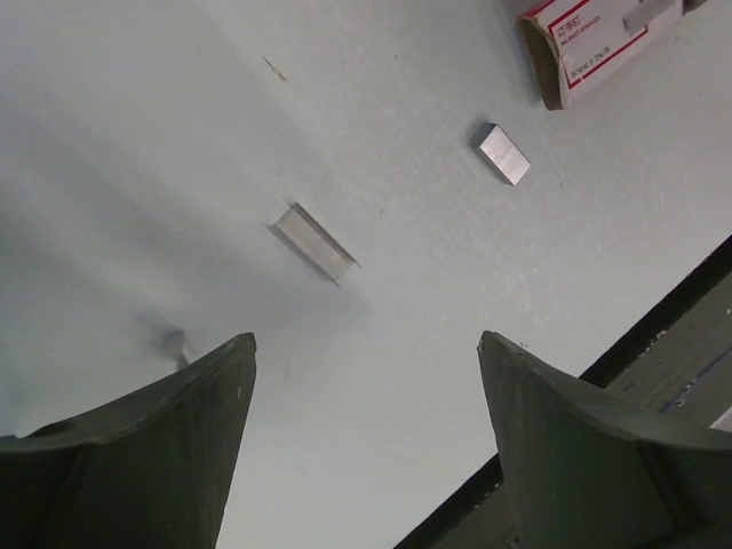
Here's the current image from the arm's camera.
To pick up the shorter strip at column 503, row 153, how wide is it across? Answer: Maybe 0.5in.
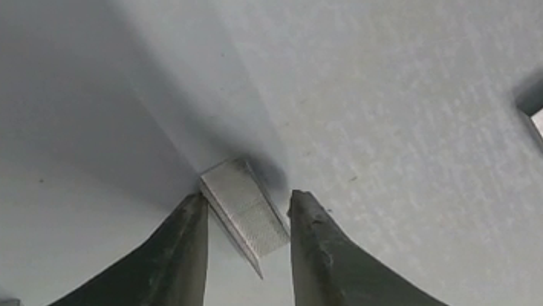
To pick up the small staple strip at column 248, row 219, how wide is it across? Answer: Maybe 0.5in.
